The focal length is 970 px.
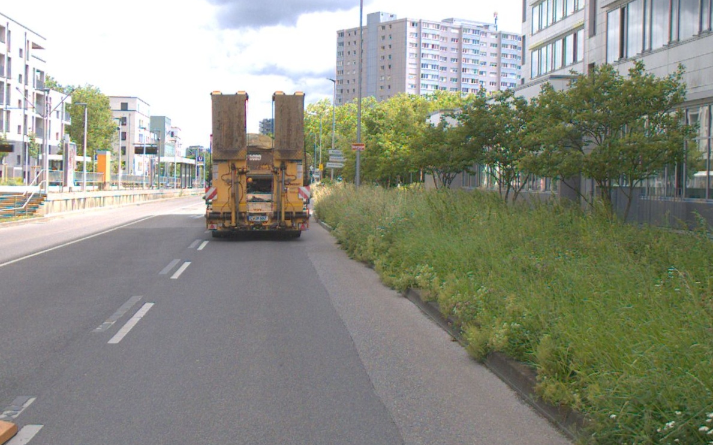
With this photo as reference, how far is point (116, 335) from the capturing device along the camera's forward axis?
9446 mm

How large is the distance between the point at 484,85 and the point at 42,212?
59.0 feet

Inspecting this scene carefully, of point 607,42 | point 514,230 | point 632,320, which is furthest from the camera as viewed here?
point 607,42

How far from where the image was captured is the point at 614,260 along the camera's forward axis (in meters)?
10.1

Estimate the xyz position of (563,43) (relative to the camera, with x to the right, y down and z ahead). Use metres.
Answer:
(14.44, -11.97, 68.02)

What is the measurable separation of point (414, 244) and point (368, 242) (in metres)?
4.05

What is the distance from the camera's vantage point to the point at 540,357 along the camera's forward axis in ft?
24.2

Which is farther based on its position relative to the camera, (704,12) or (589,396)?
(704,12)

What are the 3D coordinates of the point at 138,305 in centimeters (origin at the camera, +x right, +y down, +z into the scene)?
(-266, 97, 1175)

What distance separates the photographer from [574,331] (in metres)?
6.10

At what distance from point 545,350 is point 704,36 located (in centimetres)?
2552

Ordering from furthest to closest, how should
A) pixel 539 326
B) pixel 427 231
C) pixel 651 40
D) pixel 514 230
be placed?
pixel 651 40 > pixel 514 230 > pixel 427 231 > pixel 539 326

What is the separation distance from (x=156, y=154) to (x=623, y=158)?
54.6 m

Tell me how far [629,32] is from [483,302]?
2915cm

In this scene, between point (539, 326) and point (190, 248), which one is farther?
point (190, 248)

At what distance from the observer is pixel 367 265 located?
17.2 meters

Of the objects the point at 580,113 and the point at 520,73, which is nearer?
the point at 580,113

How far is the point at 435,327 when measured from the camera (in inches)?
398

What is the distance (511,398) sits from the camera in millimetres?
7042

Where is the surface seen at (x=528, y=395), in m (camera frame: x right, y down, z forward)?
(1.22, 1.17, 7.03)

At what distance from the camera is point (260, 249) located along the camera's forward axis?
2119 centimetres

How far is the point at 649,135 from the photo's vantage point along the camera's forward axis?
62.1 feet

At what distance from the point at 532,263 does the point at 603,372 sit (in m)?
6.69
